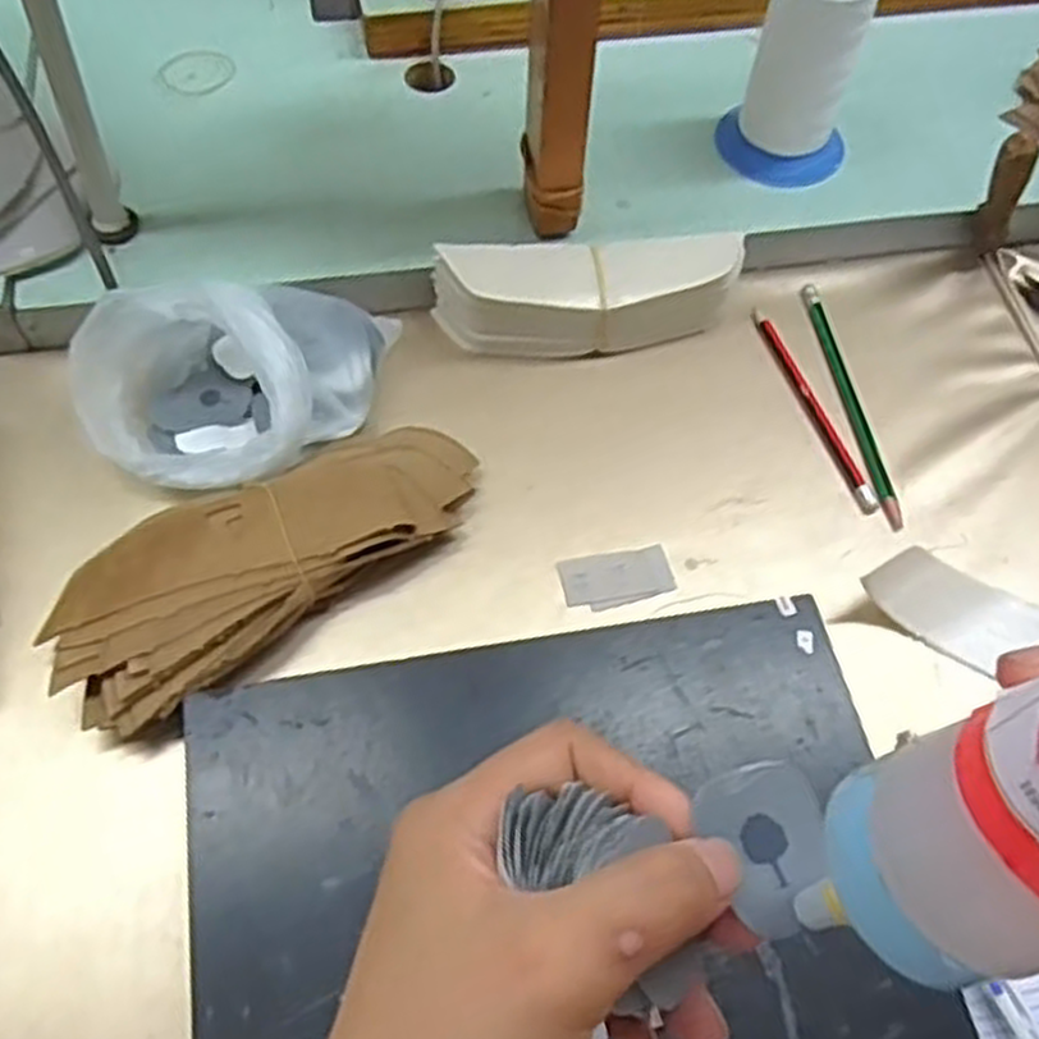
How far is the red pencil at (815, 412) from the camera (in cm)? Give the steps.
Opposite edges: (758, 311), (874, 513)
Real span across the line of sight ≈ 13.4 cm
Span in pixels = √((874 - 758)² + (513 - 311)²) = 233 px
Focal length ≈ 1010 px
Depth = focal length · real span / span in pixels = 1010 · 13.4 / 233 = 58.1 cm
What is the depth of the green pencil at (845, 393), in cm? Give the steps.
Opposite edges: (806, 284), (899, 531)
Real span across the line of sight ≈ 15.2 cm
Span in pixels = √((899 - 806)² + (531 - 284)²) = 264 px
Depth = focal length · real span / span in pixels = 1010 · 15.2 / 264 = 58.2 cm
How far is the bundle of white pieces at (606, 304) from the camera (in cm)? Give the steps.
Opposite edges: (434, 304), (728, 293)
Real span across the line of sight ≈ 17.0 cm
Span in pixels = √((728 - 434)² + (304 - 293)²) = 294 px
Depth = focal length · real span / span in pixels = 1010 · 17.0 / 294 = 58.4 cm
